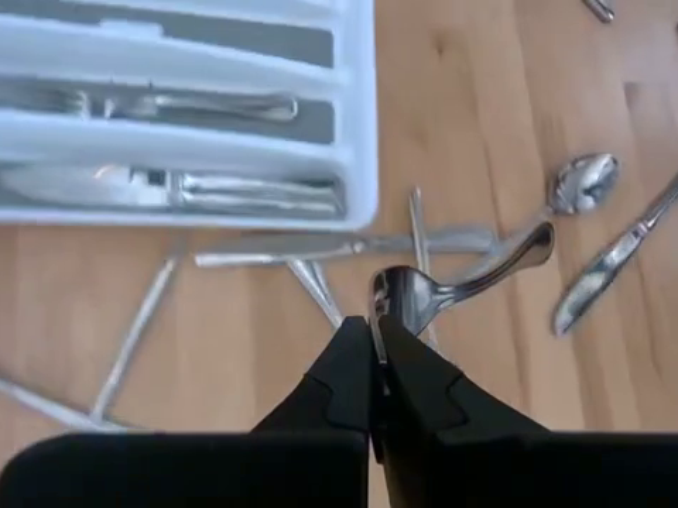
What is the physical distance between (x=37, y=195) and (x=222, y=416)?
0.591ft

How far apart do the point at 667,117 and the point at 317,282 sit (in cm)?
34.1

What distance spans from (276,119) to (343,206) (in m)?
0.078

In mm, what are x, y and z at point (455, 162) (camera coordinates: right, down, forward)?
(89, -69, 350)

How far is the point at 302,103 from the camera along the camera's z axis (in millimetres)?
328

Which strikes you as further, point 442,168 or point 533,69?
point 533,69

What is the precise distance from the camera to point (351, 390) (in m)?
0.068

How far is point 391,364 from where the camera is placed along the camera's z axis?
0.263 ft

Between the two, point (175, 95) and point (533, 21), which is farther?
point (533, 21)

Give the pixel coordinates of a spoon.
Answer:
(472, 275)

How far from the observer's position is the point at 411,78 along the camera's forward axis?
35.6cm

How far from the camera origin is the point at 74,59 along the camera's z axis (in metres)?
0.287

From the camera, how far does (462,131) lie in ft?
1.168

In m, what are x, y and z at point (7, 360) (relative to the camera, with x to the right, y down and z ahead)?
(-0.198, 0.064, 0.267)

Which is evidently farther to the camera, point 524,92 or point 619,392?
point 524,92

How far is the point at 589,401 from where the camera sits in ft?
1.102

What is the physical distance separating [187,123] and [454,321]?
230 millimetres

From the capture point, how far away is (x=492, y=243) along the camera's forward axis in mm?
340
